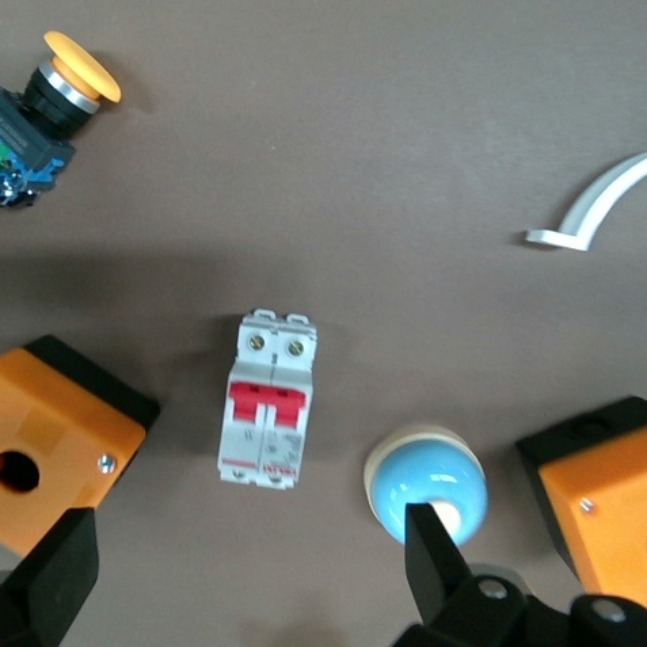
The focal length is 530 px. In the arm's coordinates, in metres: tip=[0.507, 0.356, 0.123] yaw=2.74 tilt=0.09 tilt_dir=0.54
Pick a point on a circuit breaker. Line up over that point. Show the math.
Circuit breaker: at (270, 400)
Spot straight below the gripper: (265, 437)
Error right in the picture ~ 0.003 m
Error up in the picture ~ 0.018 m
Picture right, in the arm's axes = (cos(yaw), sin(yaw)) = (cos(2.74), sin(2.74)) = (-0.920, 0.391)
Picture up, in the arm's axes = (-sin(yaw), cos(yaw)) = (-0.391, -0.920)
Move = error right * picture right + error up * picture up = 0.003 * (-0.920, 0.391) + 0.018 * (-0.391, -0.920) = (-0.010, -0.015) m
Target = tip + move = (0.507, 0.356) + (-0.010, -0.015) = (0.497, 0.341) m
Distance to move = sqrt((-0.010)**2 + (-0.015)**2) = 0.018 m
Lined up before the move (within 0.02 m)? 0.018 < 0.02, so yes
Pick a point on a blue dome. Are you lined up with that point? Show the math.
Blue dome: at (426, 484)
Spot straight below the gripper: (265, 437)
Error right in the picture ~ 0.075 m
Error up in the picture ~ -0.036 m
Picture right, in the arm's axes = (cos(yaw), sin(yaw)) = (cos(2.74), sin(2.74)) = (-0.920, 0.391)
Picture up, in the arm's axes = (-sin(yaw), cos(yaw)) = (-0.391, -0.920)
Move = error right * picture right + error up * picture up = 0.075 * (-0.920, 0.391) + (-0.036) * (-0.391, -0.920) = (-0.055, 0.062) m
Target = tip + move = (0.507, 0.356) + (-0.055, 0.062) = (0.452, 0.418) m
Distance to move = sqrt((-0.055)**2 + 0.062**2) = 0.083 m
Lined up (within 0.02 m)? 0.083 >= 0.02, so no
